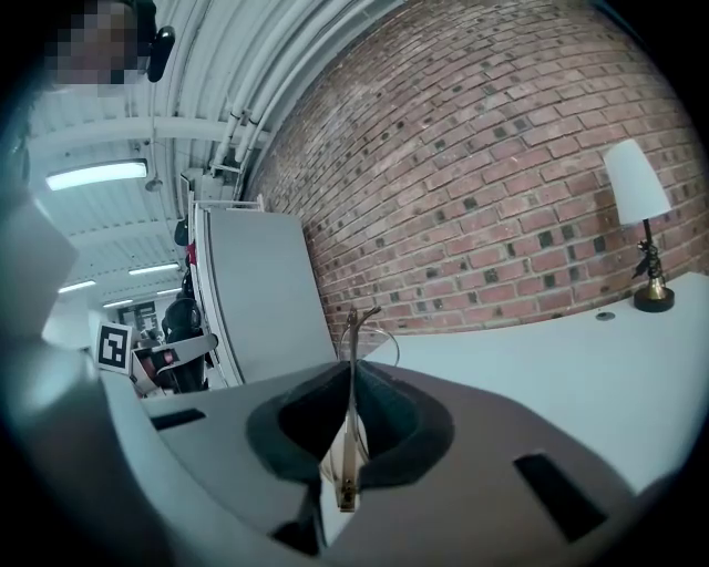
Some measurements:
(1) Please give distance of the surface at (475, 378) from the surface at (338, 167). In m, please.
Solution: 0.969 meters
(2) How far apart are the surface at (440, 255) and the surface at (487, 276) in real space, point to point? In m, please.
Solution: 0.167 meters
(3) Please report the distance between the lens and the surface at (338, 346). In m, please.
Solution: 0.971 meters
(4) what is distance of the surface at (487, 276) to the camera
In m, please.
Solution: 0.435 meters
(5) Report the depth value at the surface at (287, 251). In m, please.
Solution: 0.821 meters
